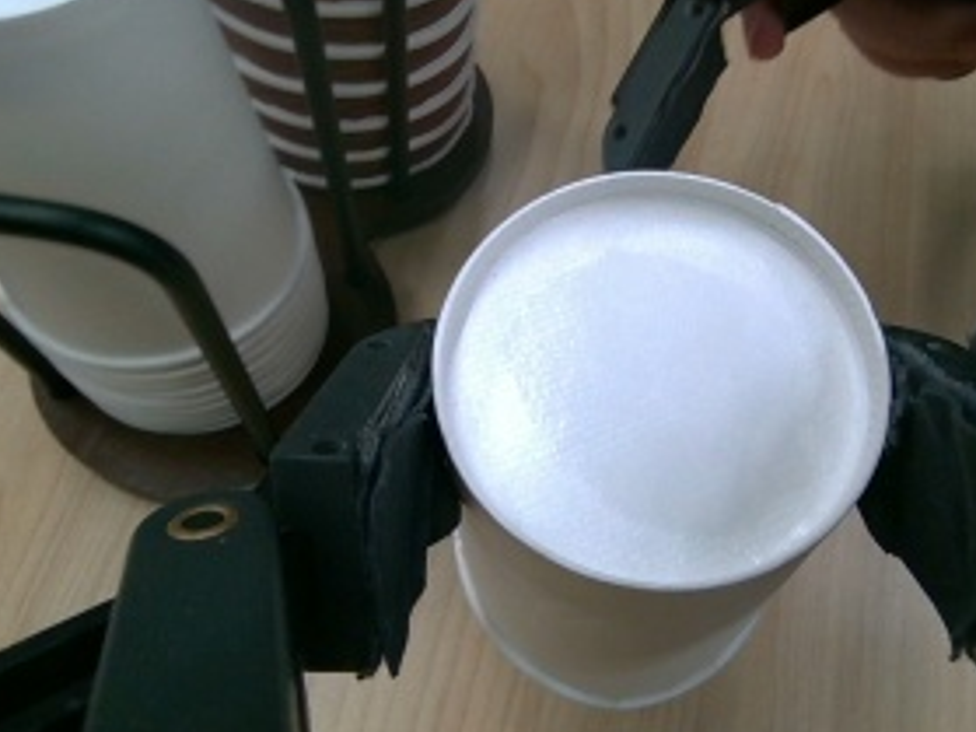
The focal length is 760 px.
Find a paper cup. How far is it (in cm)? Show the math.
Location: (662, 362)
Opposite edges: (457, 281), (802, 556)
Span in pixels = √((802 − 457)² + (556 − 281)²) = 441 px
Physical span ≈ 5.0 cm
Distance = focal length × physical span / span in pixels = 760 × 5.0 / 441 = 8.6 cm
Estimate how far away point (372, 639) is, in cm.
7.5
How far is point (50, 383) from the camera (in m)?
0.211
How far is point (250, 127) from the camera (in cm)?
17.0
